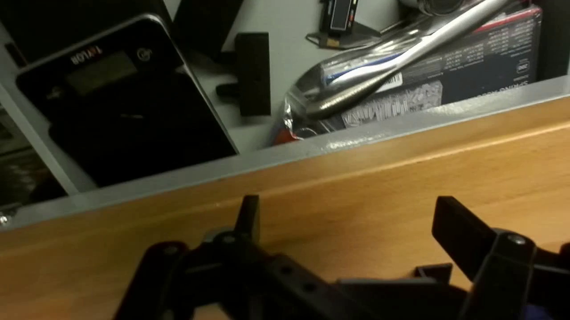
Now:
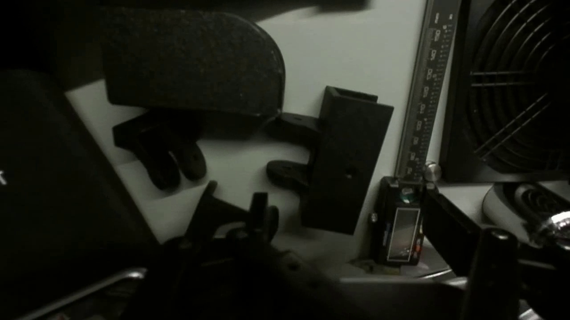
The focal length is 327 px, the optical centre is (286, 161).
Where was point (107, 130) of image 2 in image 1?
out of view
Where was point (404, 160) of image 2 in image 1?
out of view
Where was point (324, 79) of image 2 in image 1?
out of view
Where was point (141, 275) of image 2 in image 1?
[156, 17]
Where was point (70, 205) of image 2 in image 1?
out of view
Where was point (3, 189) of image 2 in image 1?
out of view
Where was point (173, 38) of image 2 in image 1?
out of view
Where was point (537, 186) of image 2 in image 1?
out of view
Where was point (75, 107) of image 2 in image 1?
out of view
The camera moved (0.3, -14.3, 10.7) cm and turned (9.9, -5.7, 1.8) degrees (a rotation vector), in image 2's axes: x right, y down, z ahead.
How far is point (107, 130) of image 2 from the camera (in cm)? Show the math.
Same point in image 1: out of view, so can't triangulate
Depth ≈ 20.4 cm
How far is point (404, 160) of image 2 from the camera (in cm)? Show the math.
Same point in image 1: out of view, so can't triangulate
Depth ≈ 20.4 cm
